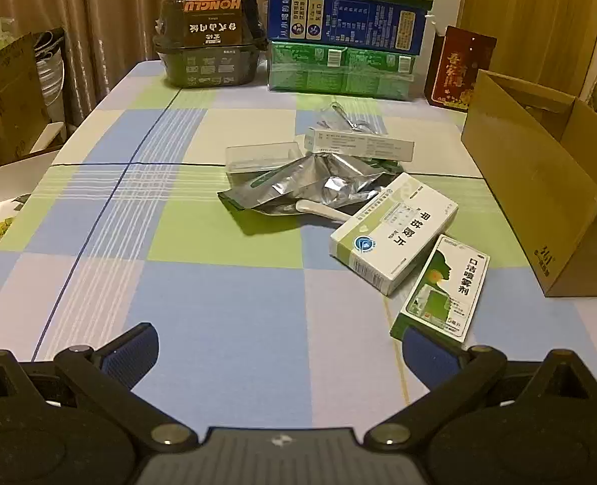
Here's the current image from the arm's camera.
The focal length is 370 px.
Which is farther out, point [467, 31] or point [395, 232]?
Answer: point [467, 31]
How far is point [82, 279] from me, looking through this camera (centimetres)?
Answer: 30.0 centimetres
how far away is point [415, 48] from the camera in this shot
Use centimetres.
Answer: 58.3 centimetres
